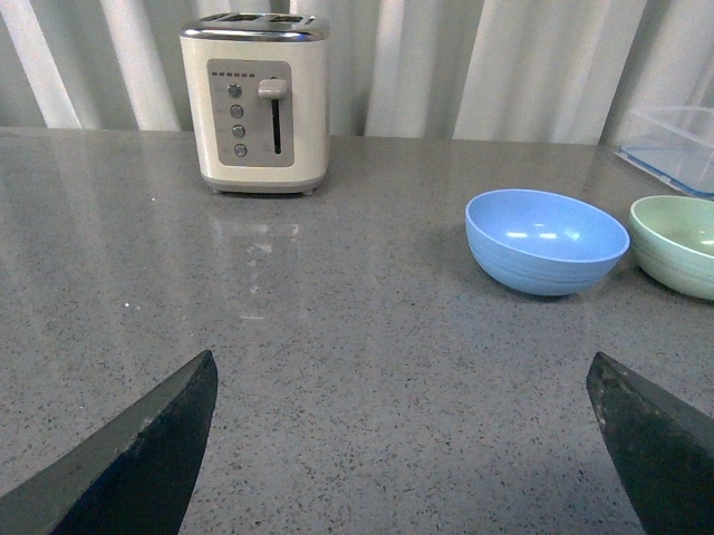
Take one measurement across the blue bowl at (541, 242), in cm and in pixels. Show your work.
True size ≈ 12.3 cm
Edges: (469, 242), (628, 242)
Apparent size = 628 − 469 = 159 px
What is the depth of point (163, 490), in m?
0.078
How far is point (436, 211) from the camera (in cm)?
51.4
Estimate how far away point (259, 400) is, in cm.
27.2
